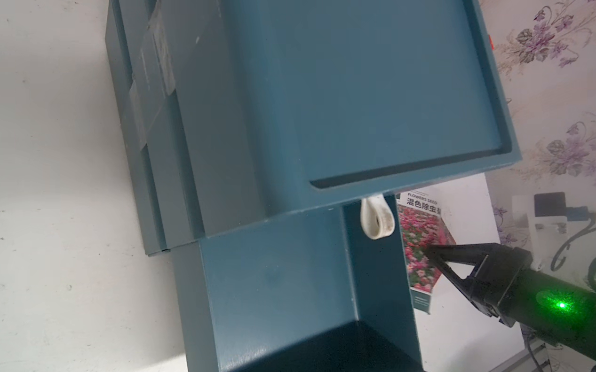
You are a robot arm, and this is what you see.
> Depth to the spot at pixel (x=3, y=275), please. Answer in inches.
8.1
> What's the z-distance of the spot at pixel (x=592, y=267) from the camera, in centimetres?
68.9
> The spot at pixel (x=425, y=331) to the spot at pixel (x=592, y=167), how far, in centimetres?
45.0
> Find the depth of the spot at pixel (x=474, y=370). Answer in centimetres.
55.1
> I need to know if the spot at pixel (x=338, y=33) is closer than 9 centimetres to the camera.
no
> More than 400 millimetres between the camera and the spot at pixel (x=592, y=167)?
yes
